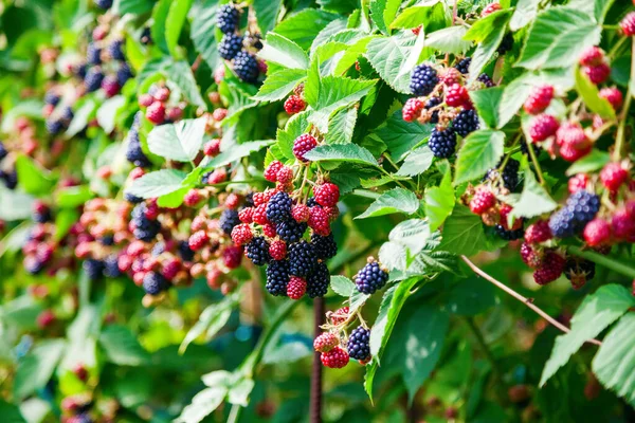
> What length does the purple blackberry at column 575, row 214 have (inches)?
1.1 in
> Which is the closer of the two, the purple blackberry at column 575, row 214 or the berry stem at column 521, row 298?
the purple blackberry
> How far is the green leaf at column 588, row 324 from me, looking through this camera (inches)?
22.9 in
